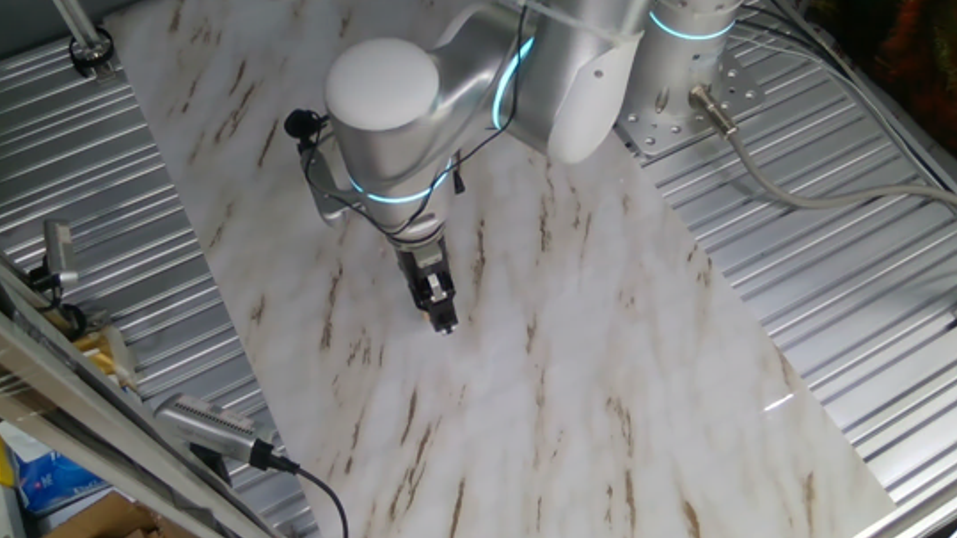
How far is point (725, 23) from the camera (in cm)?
108.9
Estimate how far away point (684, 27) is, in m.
1.079
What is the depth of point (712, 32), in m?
1.089
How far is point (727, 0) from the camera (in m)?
1.039
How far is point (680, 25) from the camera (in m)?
1.079
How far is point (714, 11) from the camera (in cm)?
105.1
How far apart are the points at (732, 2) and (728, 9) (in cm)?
1.2
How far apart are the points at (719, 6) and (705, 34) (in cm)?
5.2
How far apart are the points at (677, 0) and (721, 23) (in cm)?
7.6
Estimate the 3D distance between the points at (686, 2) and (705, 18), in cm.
3.7
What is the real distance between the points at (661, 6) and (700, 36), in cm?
6.7
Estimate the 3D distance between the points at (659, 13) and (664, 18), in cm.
1.0
